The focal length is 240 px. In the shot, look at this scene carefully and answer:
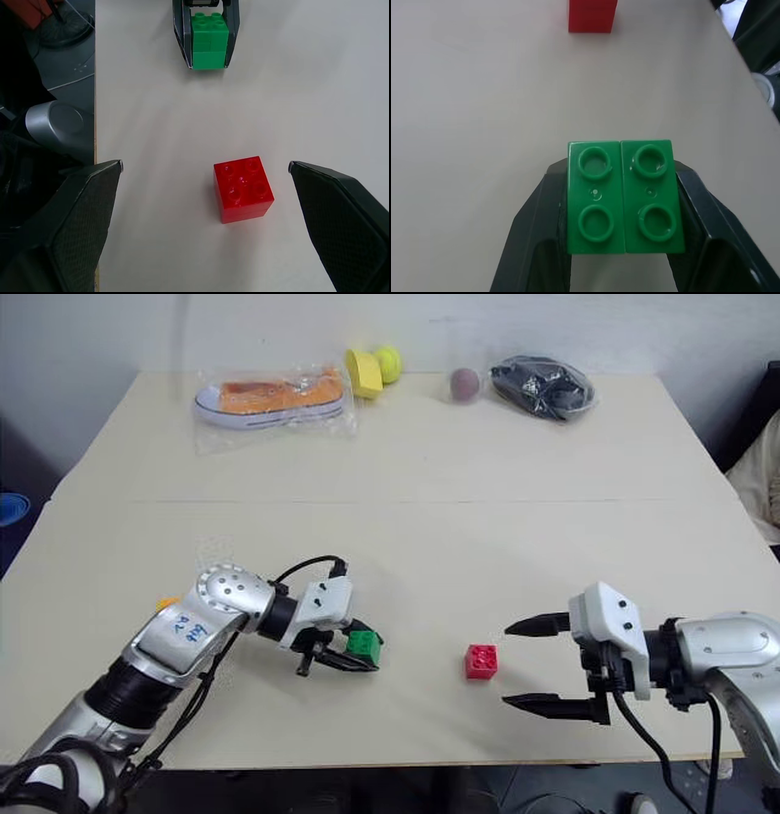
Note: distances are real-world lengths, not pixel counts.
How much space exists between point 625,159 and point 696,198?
0.076 feet

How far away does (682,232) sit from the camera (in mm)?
68

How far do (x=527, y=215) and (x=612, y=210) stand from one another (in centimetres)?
2.5

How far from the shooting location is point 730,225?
60 millimetres

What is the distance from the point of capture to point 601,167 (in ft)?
0.251

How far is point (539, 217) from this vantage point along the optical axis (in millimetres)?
63

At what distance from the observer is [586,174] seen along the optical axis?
7.3 centimetres

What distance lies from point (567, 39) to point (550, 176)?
139 mm

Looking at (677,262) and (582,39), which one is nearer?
(677,262)

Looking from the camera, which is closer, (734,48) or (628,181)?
(628,181)

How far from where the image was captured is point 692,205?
0.066 metres

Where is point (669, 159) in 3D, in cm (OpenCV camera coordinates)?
(2.6, 0.4, 7.6)

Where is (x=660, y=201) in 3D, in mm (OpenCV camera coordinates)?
(22, 16, 71)

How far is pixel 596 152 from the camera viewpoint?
3.02 inches

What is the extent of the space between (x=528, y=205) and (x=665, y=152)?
45 millimetres

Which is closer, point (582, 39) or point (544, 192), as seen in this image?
point (544, 192)

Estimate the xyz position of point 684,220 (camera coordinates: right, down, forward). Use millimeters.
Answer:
(28, 21, 68)

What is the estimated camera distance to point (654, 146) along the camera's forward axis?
0.076m

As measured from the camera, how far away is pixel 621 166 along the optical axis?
0.075 m
